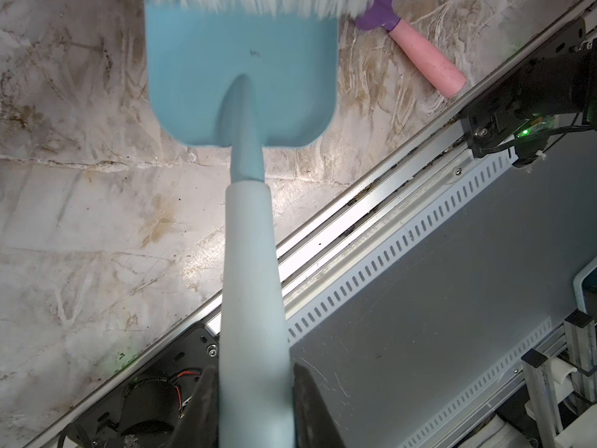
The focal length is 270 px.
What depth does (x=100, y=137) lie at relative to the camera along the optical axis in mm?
232

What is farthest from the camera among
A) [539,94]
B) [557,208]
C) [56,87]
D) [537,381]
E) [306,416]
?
[537,381]

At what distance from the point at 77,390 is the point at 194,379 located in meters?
0.133

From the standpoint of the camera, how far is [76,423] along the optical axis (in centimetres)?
28.0

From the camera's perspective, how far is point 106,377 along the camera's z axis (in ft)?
0.947

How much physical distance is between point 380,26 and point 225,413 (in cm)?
36.0

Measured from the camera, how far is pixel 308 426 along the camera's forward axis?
67 mm

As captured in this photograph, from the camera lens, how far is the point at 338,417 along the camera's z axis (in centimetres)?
45.3

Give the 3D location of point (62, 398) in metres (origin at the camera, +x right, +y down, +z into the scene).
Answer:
(-0.271, 0.188, 0.274)

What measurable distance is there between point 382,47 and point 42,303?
0.447 meters

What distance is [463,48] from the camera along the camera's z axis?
367 millimetres

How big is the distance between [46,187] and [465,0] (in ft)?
1.603

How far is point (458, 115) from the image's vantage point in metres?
0.395

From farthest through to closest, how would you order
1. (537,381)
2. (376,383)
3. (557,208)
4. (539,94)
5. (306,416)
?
1. (537,381)
2. (557,208)
3. (376,383)
4. (539,94)
5. (306,416)

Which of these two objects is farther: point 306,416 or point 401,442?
point 401,442

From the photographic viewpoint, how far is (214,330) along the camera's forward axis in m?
0.329

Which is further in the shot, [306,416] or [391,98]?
[391,98]

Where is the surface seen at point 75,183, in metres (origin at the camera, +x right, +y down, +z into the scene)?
(-0.213, -0.036, 0.232)

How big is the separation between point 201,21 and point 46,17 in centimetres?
21.8

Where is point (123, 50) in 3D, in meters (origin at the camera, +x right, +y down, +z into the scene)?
(-0.156, -0.144, 0.224)

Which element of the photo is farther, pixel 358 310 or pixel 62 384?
pixel 358 310

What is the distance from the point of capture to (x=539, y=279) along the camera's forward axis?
55.7cm

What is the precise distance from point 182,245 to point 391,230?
0.277 meters
